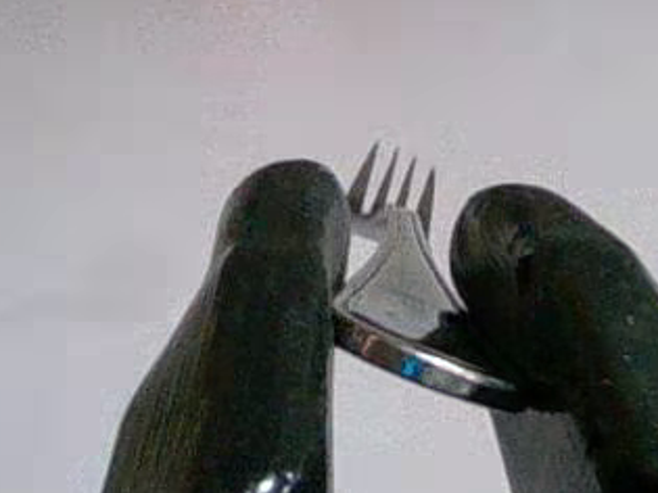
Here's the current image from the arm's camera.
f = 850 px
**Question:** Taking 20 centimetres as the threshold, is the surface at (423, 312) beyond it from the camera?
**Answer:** no

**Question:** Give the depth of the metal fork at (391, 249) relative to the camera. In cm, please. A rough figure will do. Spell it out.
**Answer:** eleven centimetres

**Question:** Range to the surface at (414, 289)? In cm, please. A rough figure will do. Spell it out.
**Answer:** ten centimetres

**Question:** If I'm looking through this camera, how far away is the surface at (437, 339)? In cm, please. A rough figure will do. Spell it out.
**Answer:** nine centimetres

